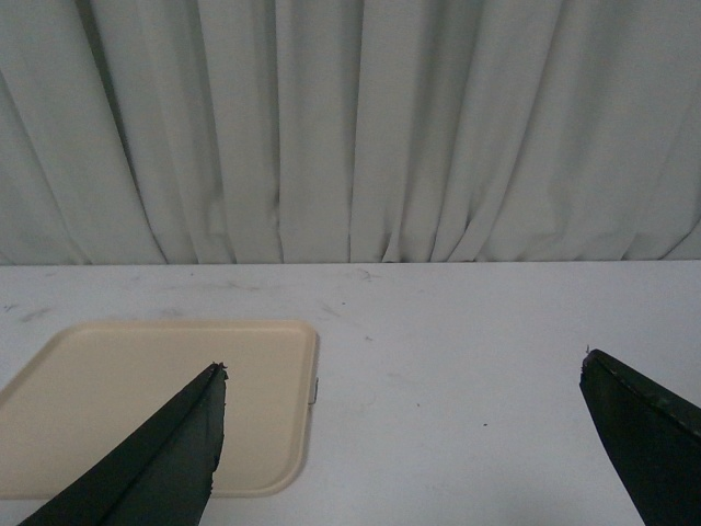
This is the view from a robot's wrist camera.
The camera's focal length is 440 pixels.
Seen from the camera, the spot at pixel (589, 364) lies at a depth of 9.7 centimetres.
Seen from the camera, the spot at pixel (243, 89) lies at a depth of 49.0 centimetres.
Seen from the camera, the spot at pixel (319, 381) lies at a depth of 46.5 centimetres.
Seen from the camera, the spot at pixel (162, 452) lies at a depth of 7.1 centimetres.
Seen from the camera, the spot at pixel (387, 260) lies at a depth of 66.7 centimetres.
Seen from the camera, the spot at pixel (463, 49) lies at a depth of 49.5 centimetres.
